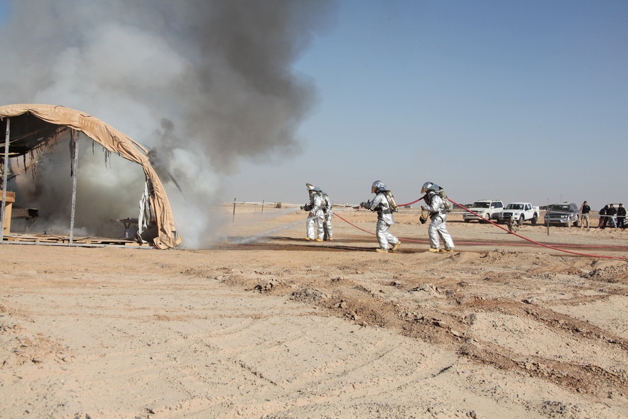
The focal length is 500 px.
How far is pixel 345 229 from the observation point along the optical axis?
2425cm

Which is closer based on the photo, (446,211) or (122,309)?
(122,309)

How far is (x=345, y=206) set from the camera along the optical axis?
16125 mm

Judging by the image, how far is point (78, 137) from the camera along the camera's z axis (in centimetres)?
1193

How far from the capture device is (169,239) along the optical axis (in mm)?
12484

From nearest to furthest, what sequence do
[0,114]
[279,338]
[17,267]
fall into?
[279,338] → [17,267] → [0,114]

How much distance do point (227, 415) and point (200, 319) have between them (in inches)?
93.3

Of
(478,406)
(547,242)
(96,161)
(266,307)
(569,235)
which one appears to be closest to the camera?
(478,406)

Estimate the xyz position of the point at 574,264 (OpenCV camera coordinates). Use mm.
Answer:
(5397, 1133, 10289)

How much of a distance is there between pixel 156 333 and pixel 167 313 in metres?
0.82

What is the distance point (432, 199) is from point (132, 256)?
7253 millimetres

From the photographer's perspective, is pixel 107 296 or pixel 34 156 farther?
pixel 34 156

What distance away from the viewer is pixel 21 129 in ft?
42.8

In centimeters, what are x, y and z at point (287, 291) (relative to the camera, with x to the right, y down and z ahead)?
(-38, 119, 715)

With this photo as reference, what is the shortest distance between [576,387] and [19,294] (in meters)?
6.40

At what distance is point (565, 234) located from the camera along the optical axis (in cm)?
2256

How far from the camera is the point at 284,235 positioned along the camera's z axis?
18984 millimetres

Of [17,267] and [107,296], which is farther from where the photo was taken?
[17,267]

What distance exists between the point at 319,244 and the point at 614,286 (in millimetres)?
8370

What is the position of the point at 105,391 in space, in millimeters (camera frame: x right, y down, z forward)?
(-1502, 1306, 3570)

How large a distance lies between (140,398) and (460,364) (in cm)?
269

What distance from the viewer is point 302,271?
363 inches

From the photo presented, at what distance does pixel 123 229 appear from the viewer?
14211mm
